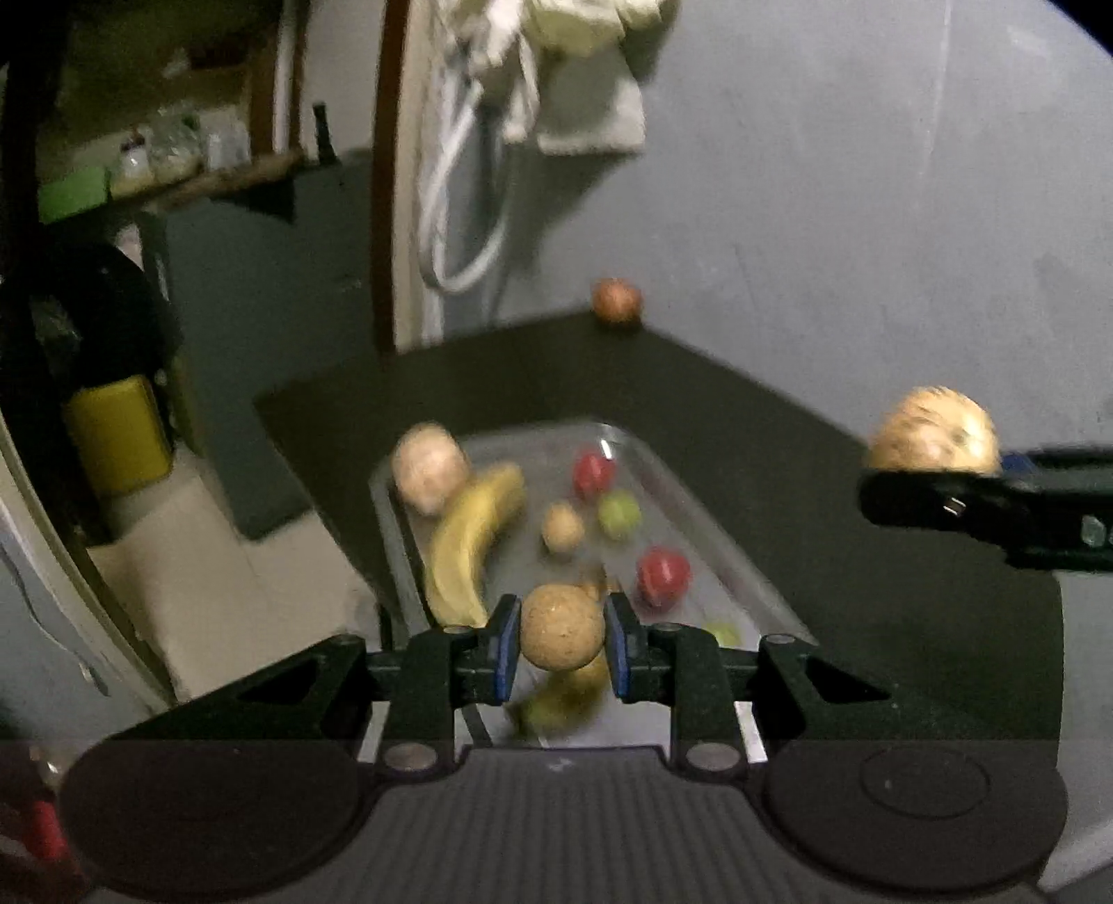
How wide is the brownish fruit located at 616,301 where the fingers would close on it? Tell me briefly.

6.4cm or so.

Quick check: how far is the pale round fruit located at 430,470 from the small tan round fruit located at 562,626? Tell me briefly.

approx 19.1cm

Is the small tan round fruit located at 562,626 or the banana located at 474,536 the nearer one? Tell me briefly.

Looks like the small tan round fruit.

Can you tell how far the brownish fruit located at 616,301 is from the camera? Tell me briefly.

60.3cm, roughly.

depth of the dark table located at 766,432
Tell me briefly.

Maybe 48.1cm.

